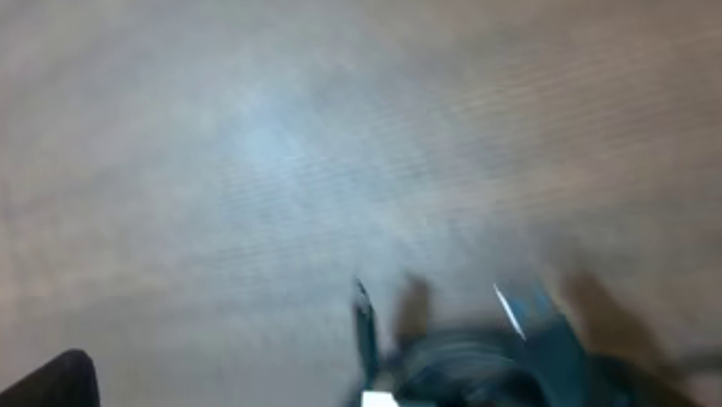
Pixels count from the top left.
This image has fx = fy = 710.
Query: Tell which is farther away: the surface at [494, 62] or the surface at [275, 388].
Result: the surface at [275, 388]
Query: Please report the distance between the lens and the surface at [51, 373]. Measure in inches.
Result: 3.4 inches
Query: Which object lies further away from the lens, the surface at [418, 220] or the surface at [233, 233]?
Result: the surface at [233, 233]
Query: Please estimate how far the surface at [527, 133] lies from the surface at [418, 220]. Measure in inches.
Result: 1.8 inches
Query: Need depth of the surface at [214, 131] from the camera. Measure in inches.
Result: 11.1 inches
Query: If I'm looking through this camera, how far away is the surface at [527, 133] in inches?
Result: 8.3 inches
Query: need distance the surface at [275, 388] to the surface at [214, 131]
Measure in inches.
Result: 4.0 inches
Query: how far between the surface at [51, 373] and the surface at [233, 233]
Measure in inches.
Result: 7.6 inches
